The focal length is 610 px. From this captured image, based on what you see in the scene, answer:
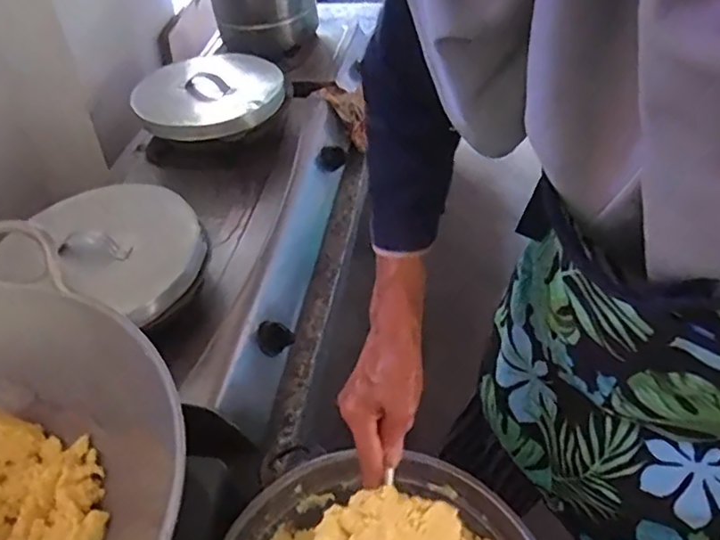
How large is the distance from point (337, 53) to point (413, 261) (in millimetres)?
921

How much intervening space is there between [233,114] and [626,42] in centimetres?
84.3

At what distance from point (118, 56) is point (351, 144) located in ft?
1.646

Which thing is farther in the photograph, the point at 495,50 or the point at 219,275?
the point at 219,275

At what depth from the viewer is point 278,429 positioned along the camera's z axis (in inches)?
30.69

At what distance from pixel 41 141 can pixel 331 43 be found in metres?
0.610

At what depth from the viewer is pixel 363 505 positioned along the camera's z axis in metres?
0.466

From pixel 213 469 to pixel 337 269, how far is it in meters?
0.425

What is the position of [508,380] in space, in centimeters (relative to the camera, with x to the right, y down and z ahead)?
(17.0, 12.7, 70.2)

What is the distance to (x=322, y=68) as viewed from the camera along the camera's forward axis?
126.7 centimetres

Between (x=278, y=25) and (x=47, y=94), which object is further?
(x=278, y=25)

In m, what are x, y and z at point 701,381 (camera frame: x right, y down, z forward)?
(0.246, 0.081, 0.443)

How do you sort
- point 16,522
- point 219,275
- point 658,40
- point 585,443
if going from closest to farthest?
1. point 658,40
2. point 16,522
3. point 585,443
4. point 219,275

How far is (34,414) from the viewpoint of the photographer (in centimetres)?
61.6

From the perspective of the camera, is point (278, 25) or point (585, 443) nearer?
point (585, 443)

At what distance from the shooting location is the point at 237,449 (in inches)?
28.86

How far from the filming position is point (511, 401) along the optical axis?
72.0 centimetres

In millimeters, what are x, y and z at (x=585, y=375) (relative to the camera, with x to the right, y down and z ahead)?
(201, 94, 547)

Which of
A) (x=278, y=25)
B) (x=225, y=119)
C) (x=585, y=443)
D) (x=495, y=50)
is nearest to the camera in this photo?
(x=495, y=50)

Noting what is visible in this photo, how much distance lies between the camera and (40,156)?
103.8cm

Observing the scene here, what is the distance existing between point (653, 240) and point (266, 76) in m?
0.915

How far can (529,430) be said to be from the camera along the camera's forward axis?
28.63 inches

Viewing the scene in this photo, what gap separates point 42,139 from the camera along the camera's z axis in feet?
3.396
